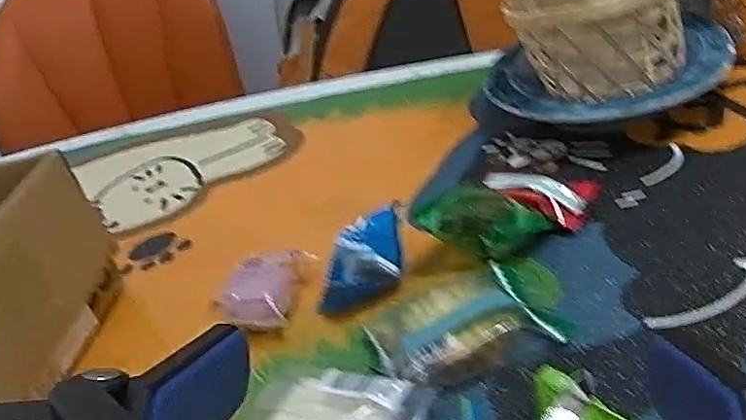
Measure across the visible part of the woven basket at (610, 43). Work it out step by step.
True size ~ 9.8 cm
Edge pixels: (529, 60), (679, 9)
Size in the image = sqrt((679 - 529)**2 + (60 - 9)**2) = 158 px
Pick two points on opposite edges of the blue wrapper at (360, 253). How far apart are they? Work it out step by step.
True size ~ 4.3 cm
Edge pixels: (360, 218), (360, 304)
Size in the image = 304 - 218 = 86 px
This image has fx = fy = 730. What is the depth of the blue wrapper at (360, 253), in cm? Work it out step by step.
Distance = focal length * true size / size in the image = 730 * 4.3 / 86 = 36.5 cm
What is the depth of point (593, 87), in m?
0.43
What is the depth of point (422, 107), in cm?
55.1
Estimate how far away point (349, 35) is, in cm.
87.2
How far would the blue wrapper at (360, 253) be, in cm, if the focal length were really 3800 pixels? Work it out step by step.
Distance = focal length * true size / size in the image = 3800 * 4.3 / 86 = 190.0 cm
